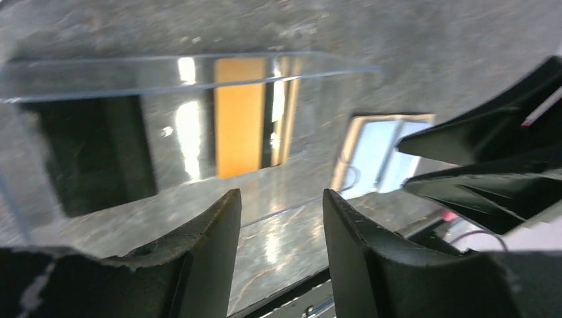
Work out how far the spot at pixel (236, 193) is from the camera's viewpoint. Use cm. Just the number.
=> 13.7
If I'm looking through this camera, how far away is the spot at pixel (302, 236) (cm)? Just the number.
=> 33.6
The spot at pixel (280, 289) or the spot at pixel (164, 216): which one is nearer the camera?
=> spot at pixel (164, 216)
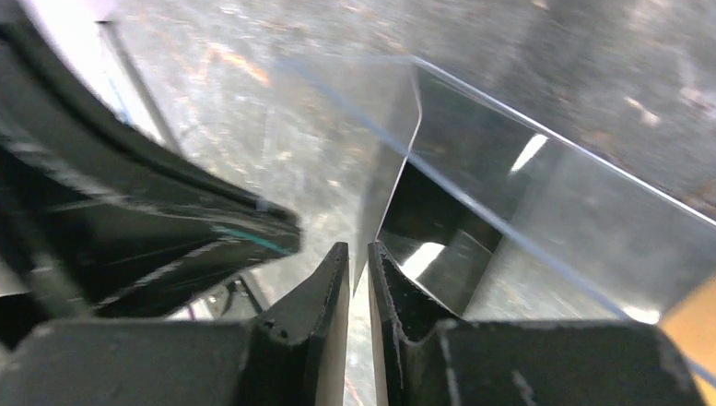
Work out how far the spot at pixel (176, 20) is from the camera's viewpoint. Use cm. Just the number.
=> 33.2
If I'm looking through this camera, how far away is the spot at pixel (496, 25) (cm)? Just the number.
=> 13.3
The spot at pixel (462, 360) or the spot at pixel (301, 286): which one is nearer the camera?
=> spot at pixel (462, 360)
